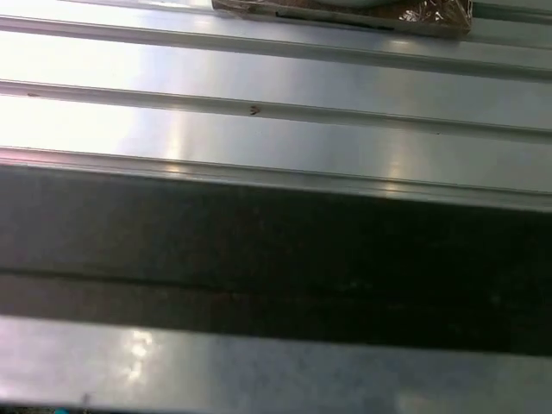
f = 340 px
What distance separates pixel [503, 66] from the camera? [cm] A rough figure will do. 21
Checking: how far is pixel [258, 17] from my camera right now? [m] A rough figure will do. 0.21
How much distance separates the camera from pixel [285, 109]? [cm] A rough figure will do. 21
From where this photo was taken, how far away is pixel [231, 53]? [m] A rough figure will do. 0.21
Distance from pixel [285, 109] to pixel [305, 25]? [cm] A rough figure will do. 5
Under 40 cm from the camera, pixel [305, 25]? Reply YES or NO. YES
